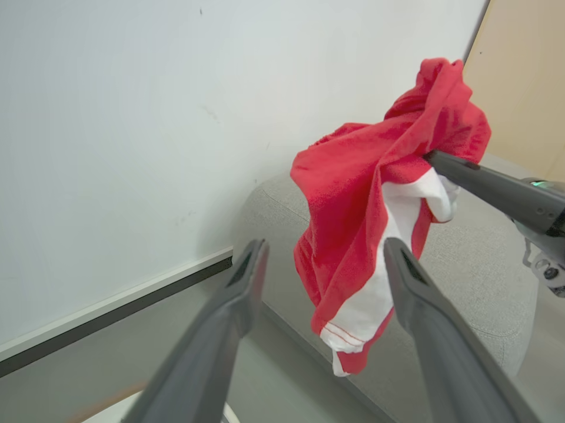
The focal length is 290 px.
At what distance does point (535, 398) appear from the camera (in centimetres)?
59.5

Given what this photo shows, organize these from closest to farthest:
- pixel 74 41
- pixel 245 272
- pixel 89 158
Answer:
pixel 245 272 < pixel 74 41 < pixel 89 158

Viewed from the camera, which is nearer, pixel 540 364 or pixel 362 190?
pixel 362 190

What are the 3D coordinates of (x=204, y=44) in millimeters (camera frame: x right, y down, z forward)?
(-134, -290, 526)

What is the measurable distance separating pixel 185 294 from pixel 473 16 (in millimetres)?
1743

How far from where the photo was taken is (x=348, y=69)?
820mm

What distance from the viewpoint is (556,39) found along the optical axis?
113.5cm

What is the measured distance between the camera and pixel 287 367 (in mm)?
614

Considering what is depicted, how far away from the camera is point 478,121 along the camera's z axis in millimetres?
167

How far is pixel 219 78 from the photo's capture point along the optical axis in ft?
1.881

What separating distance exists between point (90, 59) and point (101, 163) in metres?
0.154

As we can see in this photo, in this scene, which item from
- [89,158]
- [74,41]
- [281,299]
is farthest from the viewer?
[281,299]

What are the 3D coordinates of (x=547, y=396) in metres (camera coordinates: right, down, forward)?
(0.671, 0.474, 0.607)

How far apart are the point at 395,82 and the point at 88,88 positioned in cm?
96.8

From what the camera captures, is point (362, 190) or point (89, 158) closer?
point (362, 190)

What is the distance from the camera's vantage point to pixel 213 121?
0.606 metres

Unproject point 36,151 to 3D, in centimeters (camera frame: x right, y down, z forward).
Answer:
(-33.9, -8.2, 43.1)

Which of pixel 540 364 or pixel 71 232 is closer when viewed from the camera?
pixel 71 232

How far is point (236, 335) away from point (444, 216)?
0.496 feet

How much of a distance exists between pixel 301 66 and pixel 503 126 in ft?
4.295

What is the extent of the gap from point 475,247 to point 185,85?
583 mm

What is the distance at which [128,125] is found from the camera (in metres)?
0.502

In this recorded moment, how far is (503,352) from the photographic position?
0.339 metres
